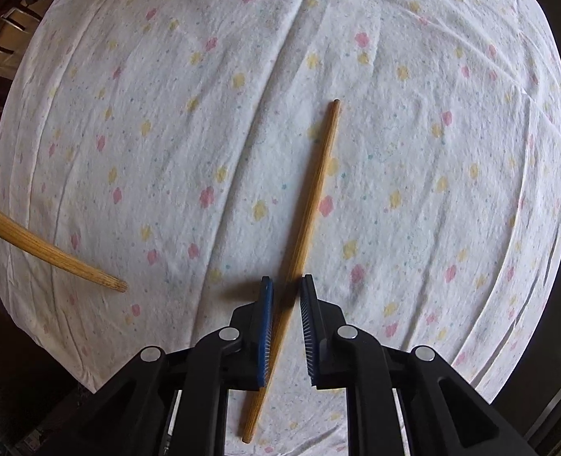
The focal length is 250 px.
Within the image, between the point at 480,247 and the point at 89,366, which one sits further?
the point at 89,366

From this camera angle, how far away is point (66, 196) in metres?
0.13

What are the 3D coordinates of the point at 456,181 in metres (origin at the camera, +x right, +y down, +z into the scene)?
(0.100, -0.026, 0.116)

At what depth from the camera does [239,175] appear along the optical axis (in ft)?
0.40

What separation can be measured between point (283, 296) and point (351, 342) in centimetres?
6.1

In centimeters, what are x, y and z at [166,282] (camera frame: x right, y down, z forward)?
(-6.5, 3.1, 13.2)

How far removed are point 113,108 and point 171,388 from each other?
15.5cm

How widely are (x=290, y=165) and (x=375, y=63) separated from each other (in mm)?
76

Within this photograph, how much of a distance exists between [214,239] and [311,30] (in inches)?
5.04

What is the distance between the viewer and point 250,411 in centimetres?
14.2

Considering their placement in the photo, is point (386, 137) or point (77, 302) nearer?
point (386, 137)

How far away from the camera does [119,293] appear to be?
5.36 inches

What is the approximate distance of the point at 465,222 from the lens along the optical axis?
11.9 centimetres

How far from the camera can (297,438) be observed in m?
0.15

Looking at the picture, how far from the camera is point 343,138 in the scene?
0.12 metres

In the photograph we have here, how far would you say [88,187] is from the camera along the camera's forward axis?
0.13 m

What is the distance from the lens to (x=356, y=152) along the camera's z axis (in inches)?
4.66

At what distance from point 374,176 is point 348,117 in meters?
0.03

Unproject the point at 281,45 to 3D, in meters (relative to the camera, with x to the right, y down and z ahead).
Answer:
(0.001, -0.098, 0.111)

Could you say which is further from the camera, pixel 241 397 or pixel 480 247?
pixel 241 397

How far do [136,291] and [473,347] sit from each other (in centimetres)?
23.4
